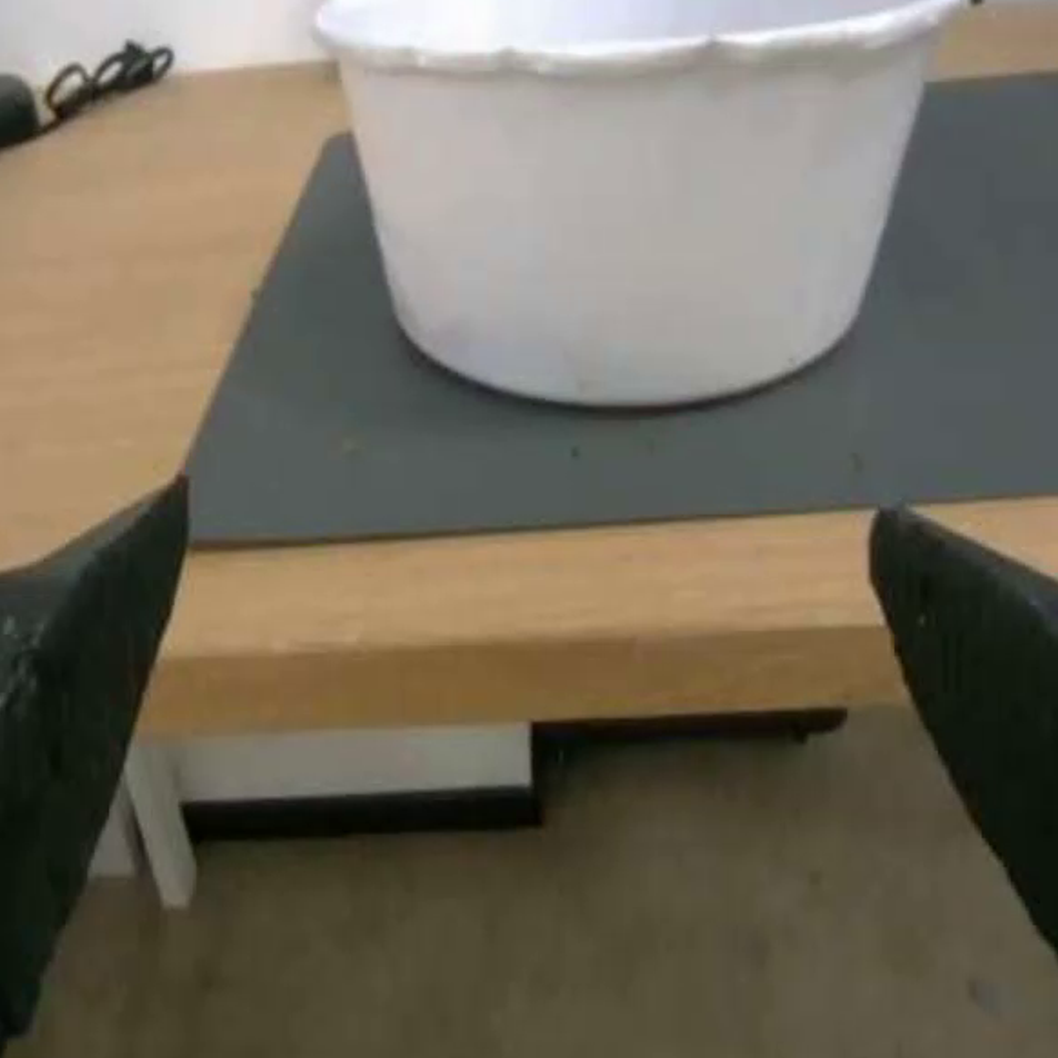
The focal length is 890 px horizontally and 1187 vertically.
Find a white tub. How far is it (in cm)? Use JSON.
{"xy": [631, 139], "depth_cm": 25.2}
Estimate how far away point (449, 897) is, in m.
1.13
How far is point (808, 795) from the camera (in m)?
1.19
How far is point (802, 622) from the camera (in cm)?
23.6
